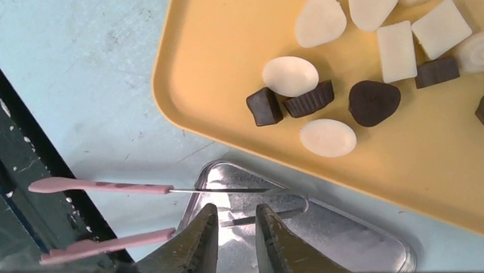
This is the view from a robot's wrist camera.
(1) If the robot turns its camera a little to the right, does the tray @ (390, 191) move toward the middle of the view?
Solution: yes
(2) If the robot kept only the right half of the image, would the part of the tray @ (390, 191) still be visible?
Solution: yes
